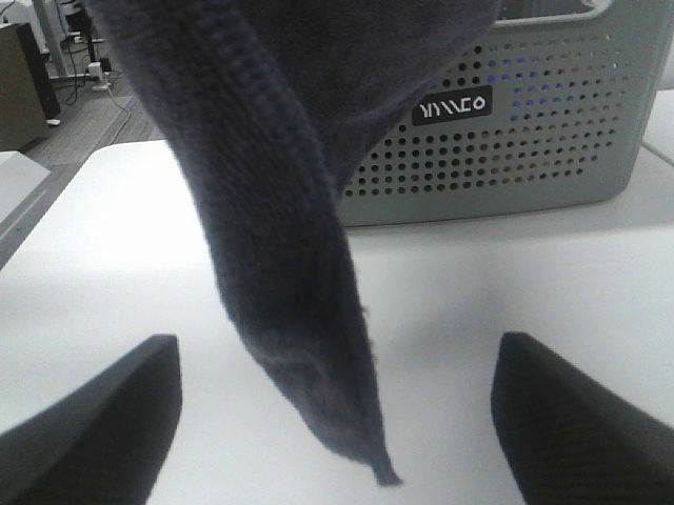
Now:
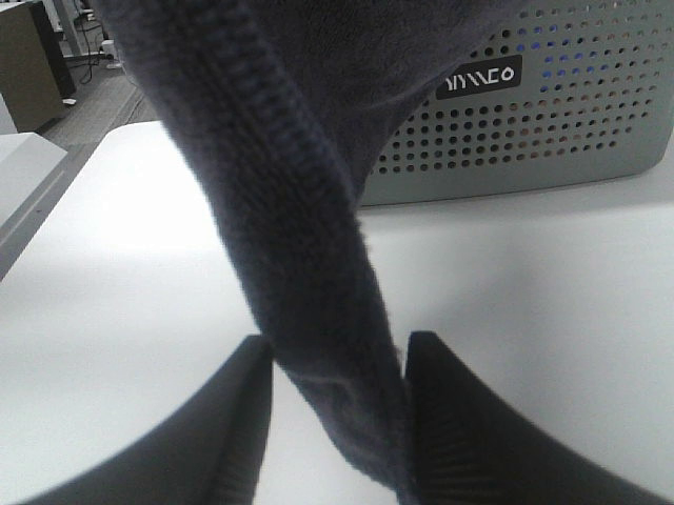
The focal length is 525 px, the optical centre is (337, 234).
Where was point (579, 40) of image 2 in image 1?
[546, 72]
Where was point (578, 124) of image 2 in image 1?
[547, 152]
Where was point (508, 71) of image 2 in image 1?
[479, 100]
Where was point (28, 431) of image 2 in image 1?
hidden
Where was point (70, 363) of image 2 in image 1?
[49, 377]
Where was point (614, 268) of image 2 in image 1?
[580, 288]
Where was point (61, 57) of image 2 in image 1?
[47, 78]
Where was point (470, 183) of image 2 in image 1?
[445, 206]
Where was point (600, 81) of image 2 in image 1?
[566, 111]
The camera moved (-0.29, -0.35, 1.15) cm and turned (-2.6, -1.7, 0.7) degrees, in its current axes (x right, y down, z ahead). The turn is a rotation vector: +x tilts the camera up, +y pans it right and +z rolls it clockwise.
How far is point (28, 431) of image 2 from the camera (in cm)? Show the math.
Same point in image 1: hidden, so can't triangulate
Depth by eye ≈ 27.6 cm
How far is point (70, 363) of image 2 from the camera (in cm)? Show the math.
Same point in image 1: (49, 377)
Lens distortion: small
Corrected for the turn = (49, 377) rotated by (2.6, 1.7, -0.7) degrees = (74, 353)
Parallax in y = 353 - 363 = -10 px
Pixels from centre = 353 - 234 = 119 px
Depth = (focal length × move down - pixels from centre × move ahead) / parallax = (525 × (-0.35) - 119 × 1.15) / (-10) = (-183.75 - 136.85) / (-10) = -320.6 / (-10) = 32.1 cm
